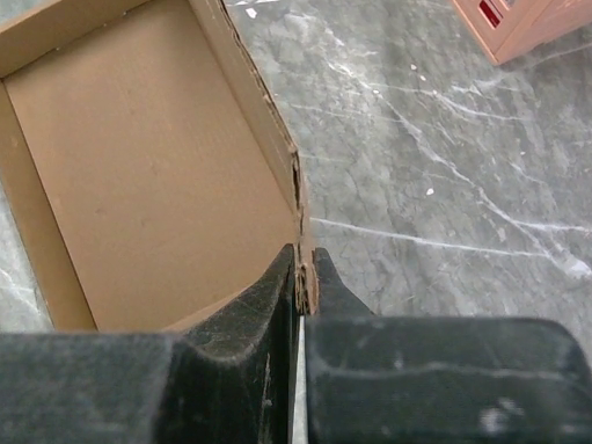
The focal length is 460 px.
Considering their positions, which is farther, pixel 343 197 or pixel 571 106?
pixel 571 106

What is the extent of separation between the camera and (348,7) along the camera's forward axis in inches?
12.80

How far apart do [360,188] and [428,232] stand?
0.052 m

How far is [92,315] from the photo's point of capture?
26.5 cm

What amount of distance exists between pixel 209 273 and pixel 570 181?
24.9 cm

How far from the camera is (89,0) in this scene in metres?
0.270

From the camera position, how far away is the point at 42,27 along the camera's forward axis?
0.273 meters

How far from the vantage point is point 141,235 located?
27.0 cm

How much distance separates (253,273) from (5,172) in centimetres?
15.3

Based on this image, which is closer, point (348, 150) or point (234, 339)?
point (234, 339)

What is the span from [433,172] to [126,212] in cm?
19.5

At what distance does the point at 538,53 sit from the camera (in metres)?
0.325

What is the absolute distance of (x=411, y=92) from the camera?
31.2 centimetres

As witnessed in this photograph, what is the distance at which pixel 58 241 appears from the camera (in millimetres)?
270

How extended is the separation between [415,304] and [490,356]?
0.839ft

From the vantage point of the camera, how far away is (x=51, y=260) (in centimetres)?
26.3

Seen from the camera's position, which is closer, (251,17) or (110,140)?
(110,140)

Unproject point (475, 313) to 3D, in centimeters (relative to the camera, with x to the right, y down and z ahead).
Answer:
(11.2, 5.7, 27.9)

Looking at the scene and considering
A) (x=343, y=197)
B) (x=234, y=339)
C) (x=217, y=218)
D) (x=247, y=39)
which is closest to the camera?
(x=234, y=339)

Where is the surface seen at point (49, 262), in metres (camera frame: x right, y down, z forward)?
(-0.137, 0.022, 0.261)

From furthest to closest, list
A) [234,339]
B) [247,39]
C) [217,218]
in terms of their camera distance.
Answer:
1. [247,39]
2. [217,218]
3. [234,339]

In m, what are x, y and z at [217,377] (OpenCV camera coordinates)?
(-0.007, 0.015, 0.044)

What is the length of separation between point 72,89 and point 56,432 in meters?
0.299
